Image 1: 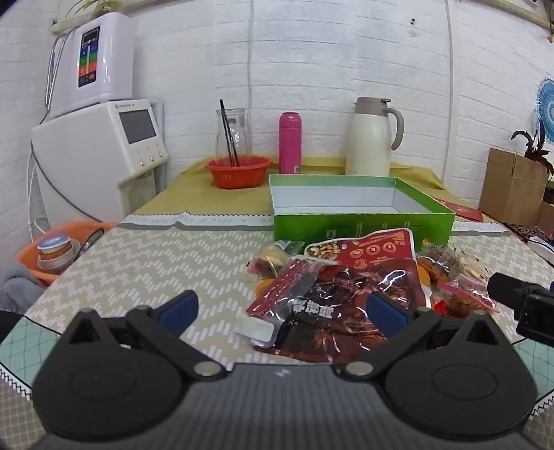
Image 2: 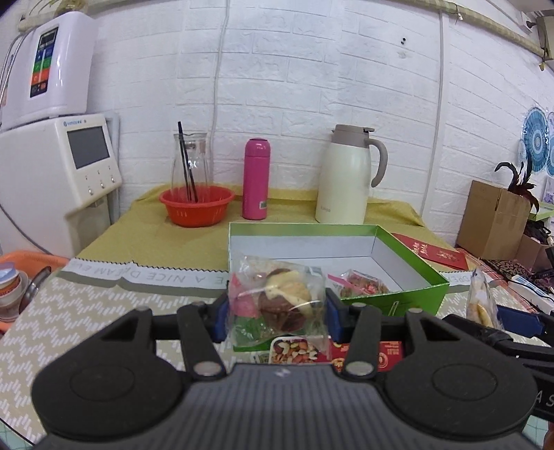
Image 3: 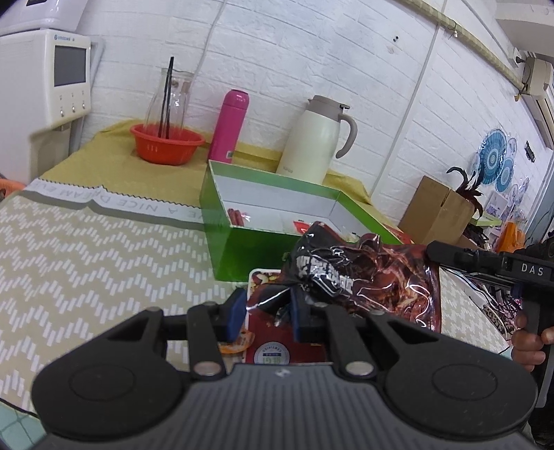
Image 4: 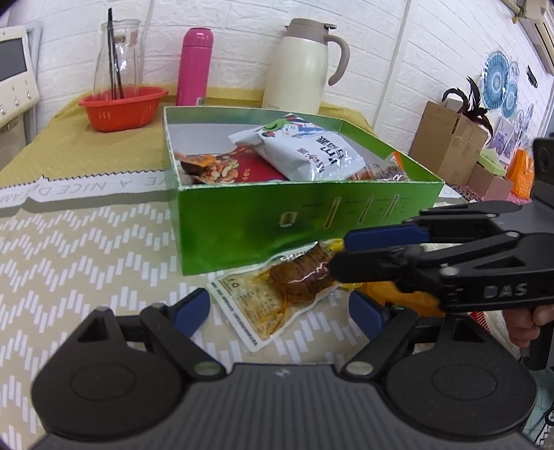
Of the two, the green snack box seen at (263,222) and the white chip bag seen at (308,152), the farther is the white chip bag.
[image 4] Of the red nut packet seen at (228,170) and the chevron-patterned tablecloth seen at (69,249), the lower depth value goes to the chevron-patterned tablecloth.
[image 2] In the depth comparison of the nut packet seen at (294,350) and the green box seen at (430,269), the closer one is the nut packet.
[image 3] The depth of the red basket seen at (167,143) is 475 millimetres.
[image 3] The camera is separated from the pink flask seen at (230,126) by 589 millimetres.
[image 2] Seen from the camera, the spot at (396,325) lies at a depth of 87 millimetres.
